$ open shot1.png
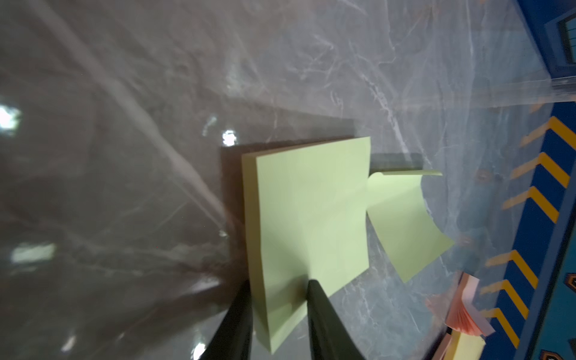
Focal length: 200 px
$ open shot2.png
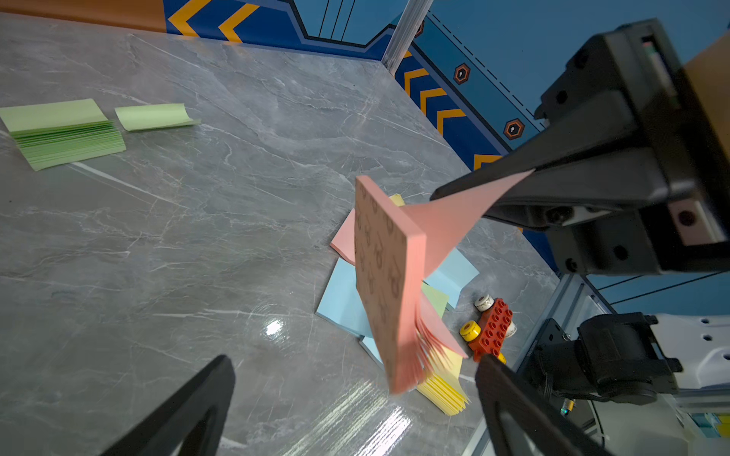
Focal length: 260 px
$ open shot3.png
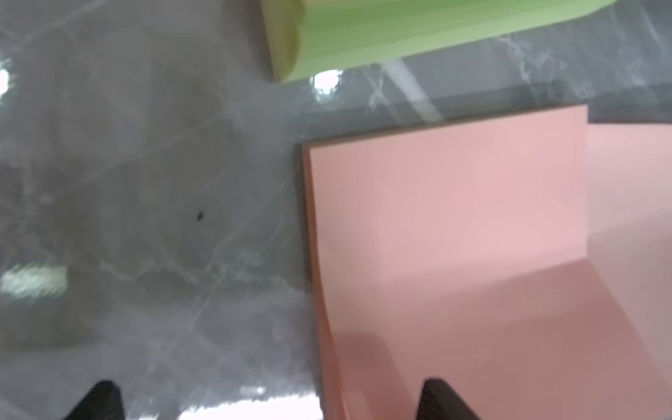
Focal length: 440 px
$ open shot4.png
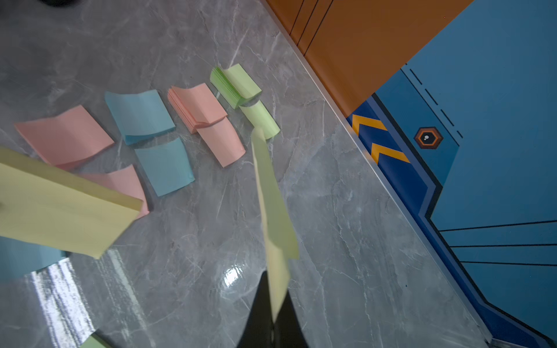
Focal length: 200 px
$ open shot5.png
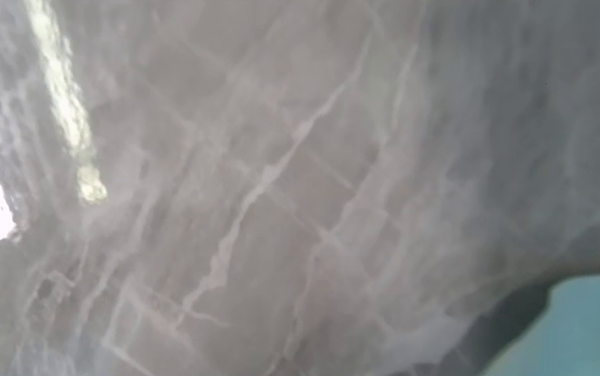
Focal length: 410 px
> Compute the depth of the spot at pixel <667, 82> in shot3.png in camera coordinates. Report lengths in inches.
Approximately 5.6 in.
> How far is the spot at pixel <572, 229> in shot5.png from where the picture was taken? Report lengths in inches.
I'd estimate 3.5 in.
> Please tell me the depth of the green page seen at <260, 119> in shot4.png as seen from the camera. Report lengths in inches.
Estimated at 15.5 in.
